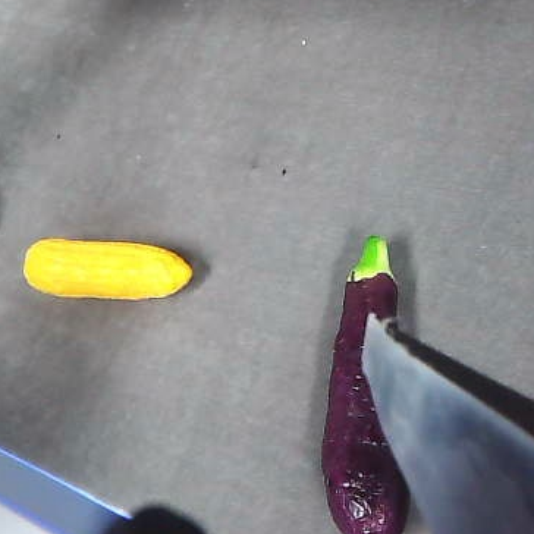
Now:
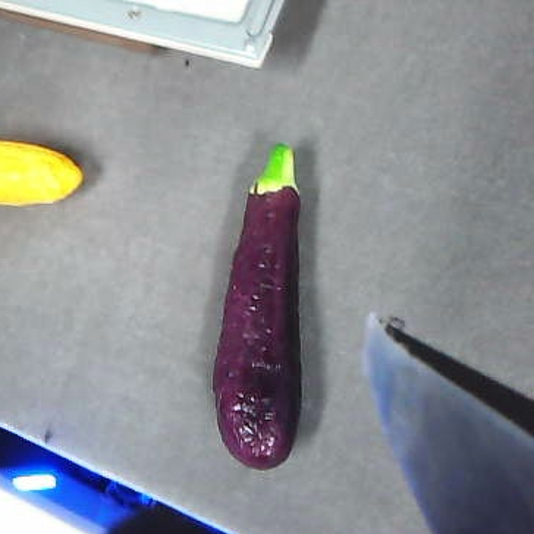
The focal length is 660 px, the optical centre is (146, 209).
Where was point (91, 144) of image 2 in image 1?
[199, 245]
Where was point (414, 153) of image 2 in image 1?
[506, 244]
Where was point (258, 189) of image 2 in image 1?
[355, 277]
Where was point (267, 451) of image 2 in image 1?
[378, 527]
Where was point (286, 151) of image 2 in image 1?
[380, 242]
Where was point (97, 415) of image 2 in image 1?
[209, 500]
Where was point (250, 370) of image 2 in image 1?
[356, 447]
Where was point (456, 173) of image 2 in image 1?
out of view
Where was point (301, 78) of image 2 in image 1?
[391, 180]
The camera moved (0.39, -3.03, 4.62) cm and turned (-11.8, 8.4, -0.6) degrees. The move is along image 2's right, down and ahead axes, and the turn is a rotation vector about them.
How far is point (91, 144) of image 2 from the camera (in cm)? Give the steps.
In image 1: (199, 245)
Lens distortion: small
Without the rotation = (199, 245) rotated by (11.8, -8.4, 0.6) degrees = (102, 108)
Parallax in y = 108 - 144 = -36 px
Pixels from centre = 108 - 209 = -101 px
Depth = (focal length × move down - pixels from centre × move ahead) / parallax = (660 × (-3.03) - (-101) × 4.62) / (-36) = (-1999.8 - (-466.62)) / (-36) = -1533.18 / (-36) = 42.6 cm
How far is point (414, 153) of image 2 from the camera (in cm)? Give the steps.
In image 1: (506, 244)
Lens distortion: small
Without the rotation = (506, 244) rotated by (11.8, -8.4, 0.6) degrees = (392, 112)
Parallax in y = 112 - 153 = -41 px
Pixels from centre = 112 - 209 = -97 px
Depth = (focal length × move down - pixels from centre × move ahead) / parallax = (660 × (-3.03) - (-97) × 4.62) / (-41) = (-1999.8 - (-448.14)) / (-41) = -1551.66 / (-41) = 37.8 cm
